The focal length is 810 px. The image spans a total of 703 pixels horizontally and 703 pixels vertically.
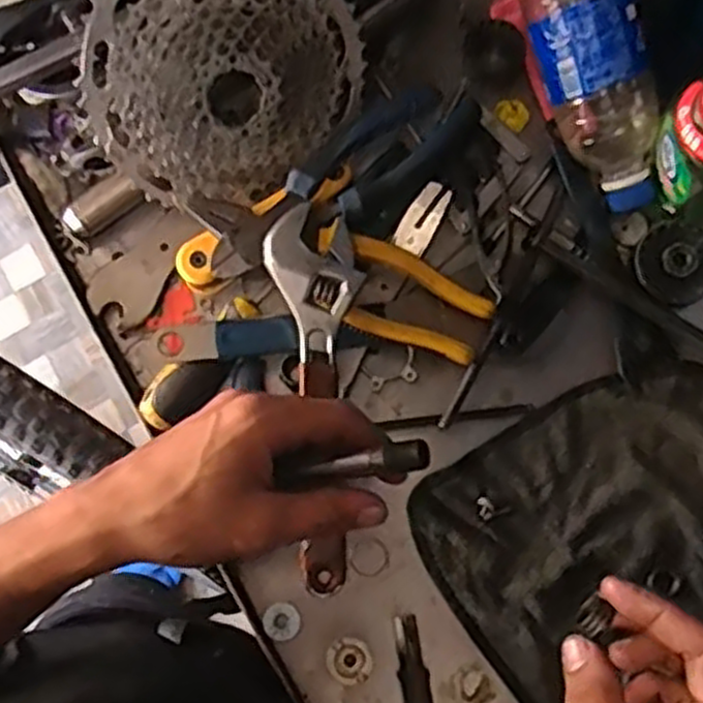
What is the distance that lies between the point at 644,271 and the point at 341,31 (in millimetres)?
247

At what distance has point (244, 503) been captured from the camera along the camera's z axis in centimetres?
35.7

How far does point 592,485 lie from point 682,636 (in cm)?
19.0

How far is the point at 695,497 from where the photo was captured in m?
0.52

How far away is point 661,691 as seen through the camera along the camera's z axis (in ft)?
1.27

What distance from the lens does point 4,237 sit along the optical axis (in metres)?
1.52

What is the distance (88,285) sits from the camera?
1.850ft

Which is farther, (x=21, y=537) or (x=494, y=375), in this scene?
(x=494, y=375)

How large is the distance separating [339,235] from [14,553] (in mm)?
274

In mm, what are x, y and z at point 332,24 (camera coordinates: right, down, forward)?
(-12, -203, 512)

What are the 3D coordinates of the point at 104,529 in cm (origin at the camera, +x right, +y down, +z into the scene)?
(-10.9, 7.9, 35.2)

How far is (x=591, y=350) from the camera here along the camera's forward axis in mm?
553

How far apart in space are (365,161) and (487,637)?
0.33m

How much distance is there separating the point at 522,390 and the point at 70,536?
317 mm

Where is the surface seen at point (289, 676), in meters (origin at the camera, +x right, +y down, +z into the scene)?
(-0.039, 0.207, 0.502)

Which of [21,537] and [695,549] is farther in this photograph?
[695,549]

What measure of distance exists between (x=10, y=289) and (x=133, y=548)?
1227 millimetres

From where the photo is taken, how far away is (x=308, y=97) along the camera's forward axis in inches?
20.74

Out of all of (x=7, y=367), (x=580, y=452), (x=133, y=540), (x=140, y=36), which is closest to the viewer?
(x=133, y=540)

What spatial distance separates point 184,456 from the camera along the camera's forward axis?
360mm

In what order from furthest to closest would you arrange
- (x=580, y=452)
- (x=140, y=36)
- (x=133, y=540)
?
(x=580, y=452) → (x=140, y=36) → (x=133, y=540)

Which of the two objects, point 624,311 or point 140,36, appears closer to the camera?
point 140,36

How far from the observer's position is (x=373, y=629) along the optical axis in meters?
0.51
